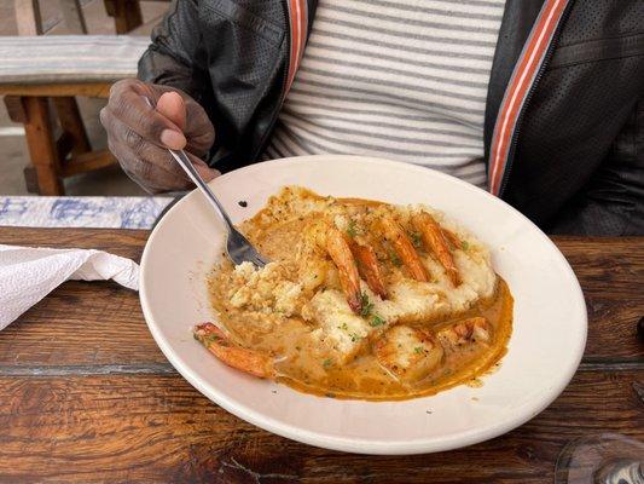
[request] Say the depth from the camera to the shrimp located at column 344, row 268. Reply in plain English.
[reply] Roughly 63.1 centimeters.
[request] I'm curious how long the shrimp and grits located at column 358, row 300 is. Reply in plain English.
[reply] Around 20.6 centimeters long.
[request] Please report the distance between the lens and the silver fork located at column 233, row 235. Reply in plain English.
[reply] Approximately 67.1 centimeters.
